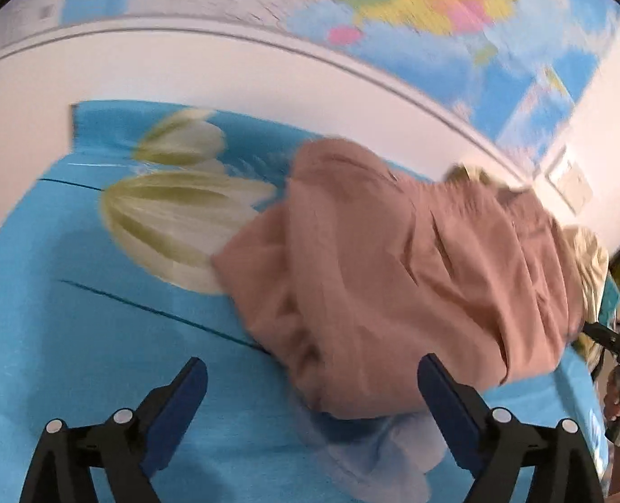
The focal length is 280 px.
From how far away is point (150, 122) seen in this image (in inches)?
10.53

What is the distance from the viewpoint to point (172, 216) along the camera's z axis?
7.68 inches

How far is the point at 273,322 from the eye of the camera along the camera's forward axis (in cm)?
14.0

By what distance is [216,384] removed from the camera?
0.115 metres

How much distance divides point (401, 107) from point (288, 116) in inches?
5.65

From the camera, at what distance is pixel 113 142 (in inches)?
10.09

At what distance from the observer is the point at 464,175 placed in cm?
37.5

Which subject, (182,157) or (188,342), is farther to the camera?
(182,157)

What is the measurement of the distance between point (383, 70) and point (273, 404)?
0.354 metres

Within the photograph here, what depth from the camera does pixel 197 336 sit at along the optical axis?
0.430 ft

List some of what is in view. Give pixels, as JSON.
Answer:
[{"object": "crumpled pink garment", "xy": [401, 279]}]

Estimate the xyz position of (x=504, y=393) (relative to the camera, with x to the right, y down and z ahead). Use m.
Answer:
(0.175, 0.120, 0.179)

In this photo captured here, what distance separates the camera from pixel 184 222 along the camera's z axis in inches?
7.71

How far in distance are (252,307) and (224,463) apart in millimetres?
85

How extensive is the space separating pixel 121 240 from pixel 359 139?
0.298m

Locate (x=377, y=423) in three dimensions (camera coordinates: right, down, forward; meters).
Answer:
(0.038, 0.094, 0.130)

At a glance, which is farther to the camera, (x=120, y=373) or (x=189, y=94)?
(x=189, y=94)
